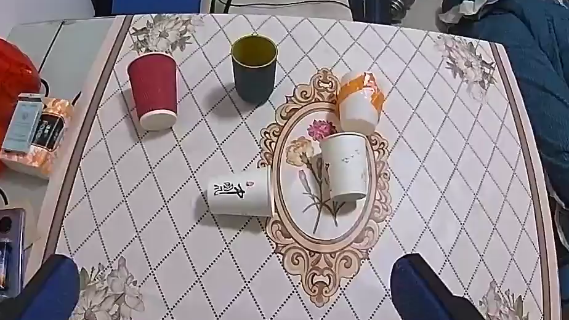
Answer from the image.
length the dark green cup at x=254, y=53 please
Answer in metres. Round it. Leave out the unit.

0.12

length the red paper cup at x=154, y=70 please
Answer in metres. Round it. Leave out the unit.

0.13

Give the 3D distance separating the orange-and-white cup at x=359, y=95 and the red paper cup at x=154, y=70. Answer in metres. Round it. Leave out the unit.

0.33

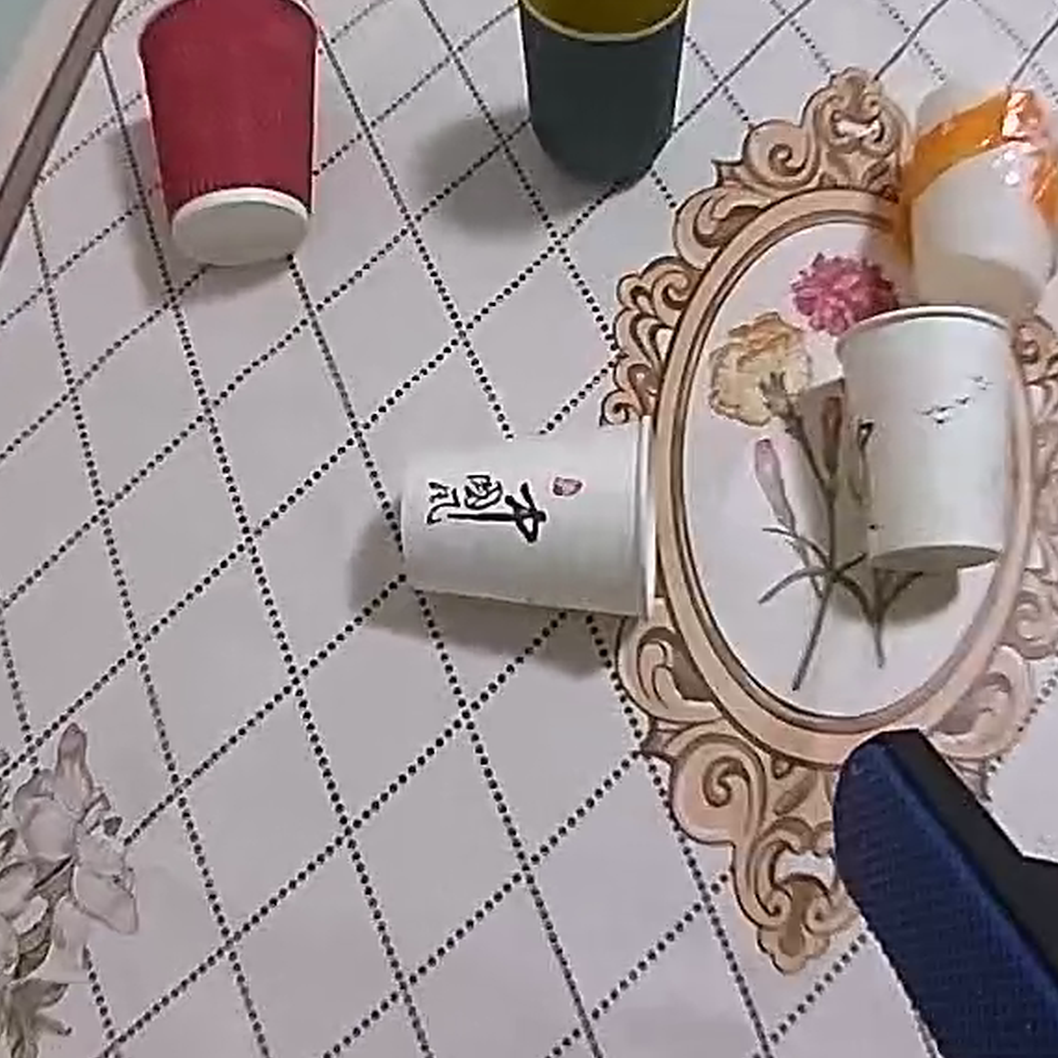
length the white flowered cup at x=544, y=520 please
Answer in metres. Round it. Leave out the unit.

0.09

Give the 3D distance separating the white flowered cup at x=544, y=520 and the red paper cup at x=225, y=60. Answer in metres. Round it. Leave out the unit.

0.25

